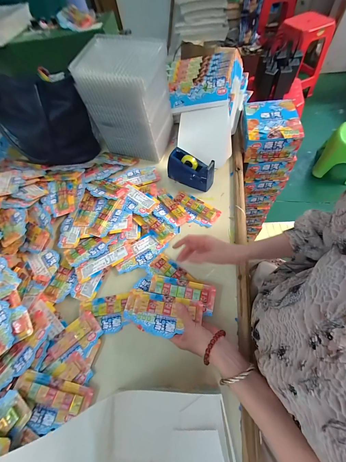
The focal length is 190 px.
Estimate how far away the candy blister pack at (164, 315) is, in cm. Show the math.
Edge pixels: (124, 308), (201, 323)
Actual size ≈ 16.5 cm
Size in the image = √((201 - 124)² + (323 - 308)²) = 78 px
Depth = focal length · actual size / size in the image = 190 · 16.5 / 78 = 40.2 cm
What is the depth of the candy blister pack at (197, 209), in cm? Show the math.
Edge pixels: (174, 198), (215, 222)
Actual size ≈ 13.6 cm
Size in the image = √((215 - 174)² + (222 - 198)²) = 48 px
Depth = focal length · actual size / size in the image = 190 · 13.6 / 48 = 53.8 cm
